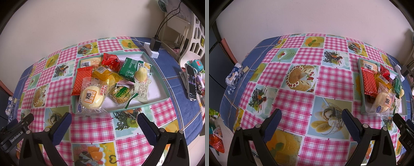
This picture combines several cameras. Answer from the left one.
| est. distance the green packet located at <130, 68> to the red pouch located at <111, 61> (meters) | 0.08 |
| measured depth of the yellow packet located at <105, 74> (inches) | 8 |
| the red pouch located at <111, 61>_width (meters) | 0.06 |
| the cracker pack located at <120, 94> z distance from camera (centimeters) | 21 |
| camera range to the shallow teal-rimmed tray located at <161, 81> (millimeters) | 219 |
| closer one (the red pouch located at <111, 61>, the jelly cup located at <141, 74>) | jelly cup |
